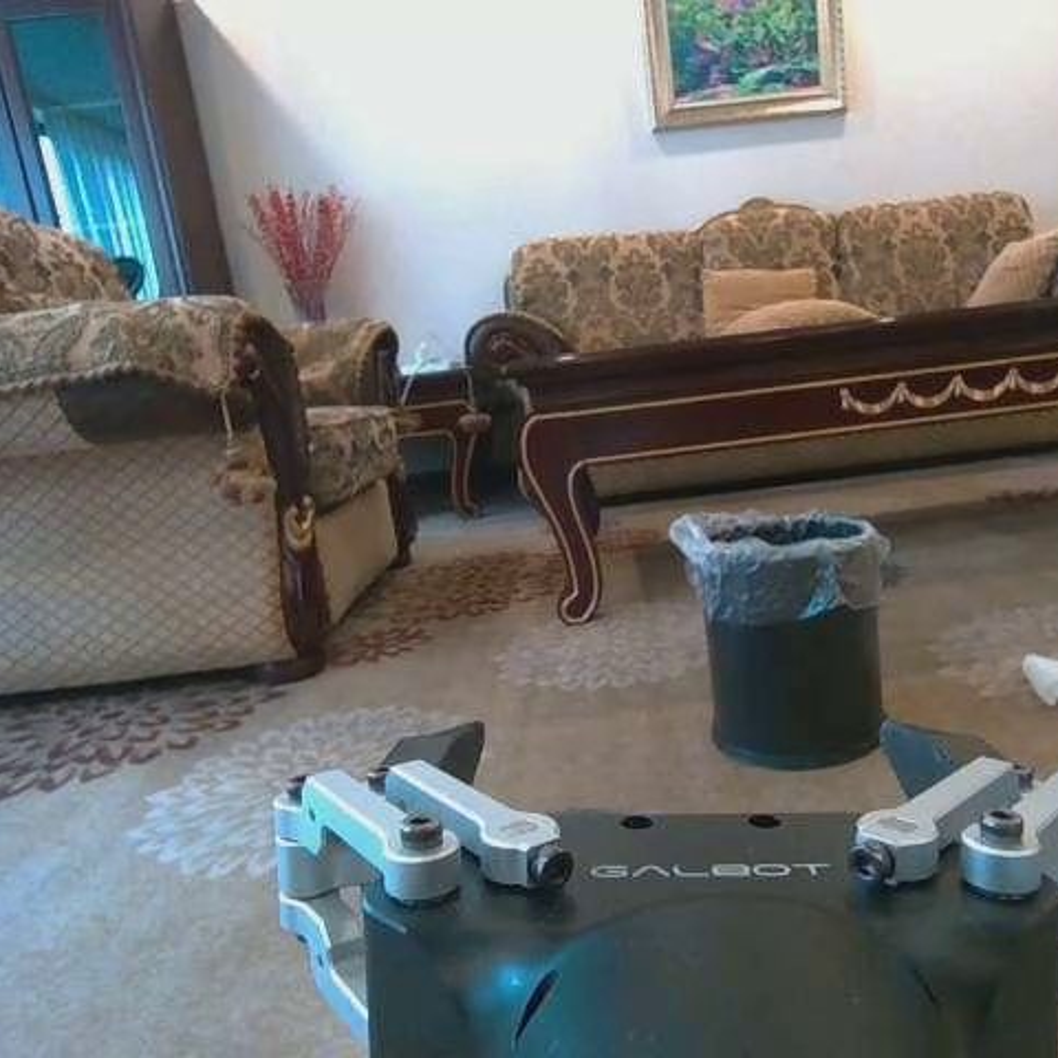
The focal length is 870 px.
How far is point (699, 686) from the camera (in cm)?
132.6
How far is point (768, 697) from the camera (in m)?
1.04
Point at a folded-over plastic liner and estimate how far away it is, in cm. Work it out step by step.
Position in the image: (757, 567)
Endpoints: (688, 567), (878, 567)
Size in pixels = 878 − 688 = 190 px
Real size ≈ 22.5 cm
Distance = focal length × real size ÷ size in pixels = 870 × 22.5 ÷ 190 = 103.0 cm
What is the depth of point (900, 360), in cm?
163.9
